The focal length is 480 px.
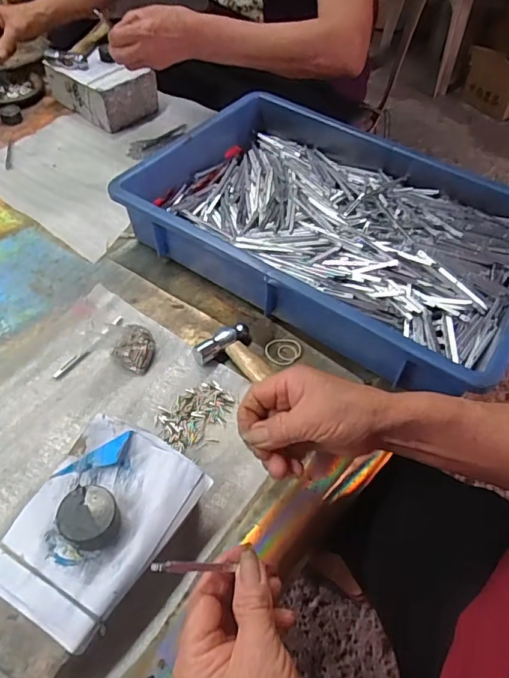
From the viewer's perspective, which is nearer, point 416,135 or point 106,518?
point 106,518

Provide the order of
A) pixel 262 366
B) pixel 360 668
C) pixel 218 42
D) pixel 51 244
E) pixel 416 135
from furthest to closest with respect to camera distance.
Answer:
1. pixel 416 135
2. pixel 360 668
3. pixel 218 42
4. pixel 51 244
5. pixel 262 366

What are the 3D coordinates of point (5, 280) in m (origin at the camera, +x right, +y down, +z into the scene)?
(-0.274, -0.064, 0.525)

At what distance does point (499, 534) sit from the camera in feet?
1.49

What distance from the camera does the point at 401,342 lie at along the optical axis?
0.40 m

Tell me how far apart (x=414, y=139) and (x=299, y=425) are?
5.092ft

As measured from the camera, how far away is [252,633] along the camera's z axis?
260 mm

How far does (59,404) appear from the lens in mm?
431

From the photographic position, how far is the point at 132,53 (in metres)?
0.60

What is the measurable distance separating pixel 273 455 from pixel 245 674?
0.447 ft

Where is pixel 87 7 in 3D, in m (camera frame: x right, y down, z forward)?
(-0.300, -0.596, 0.859)

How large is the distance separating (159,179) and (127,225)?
0.07 m

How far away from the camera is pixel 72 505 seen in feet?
1.05

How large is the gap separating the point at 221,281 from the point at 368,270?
157mm

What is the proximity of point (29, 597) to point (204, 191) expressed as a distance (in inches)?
18.61

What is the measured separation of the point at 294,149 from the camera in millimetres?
633

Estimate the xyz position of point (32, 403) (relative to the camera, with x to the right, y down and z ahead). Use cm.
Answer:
(-19.9, 5.8, 42.9)

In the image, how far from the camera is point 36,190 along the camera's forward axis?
0.60 metres

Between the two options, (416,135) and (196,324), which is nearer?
(196,324)

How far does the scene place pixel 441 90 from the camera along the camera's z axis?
5.796ft

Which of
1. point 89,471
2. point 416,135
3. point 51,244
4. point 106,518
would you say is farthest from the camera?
point 416,135

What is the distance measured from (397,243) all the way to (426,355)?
0.17 metres
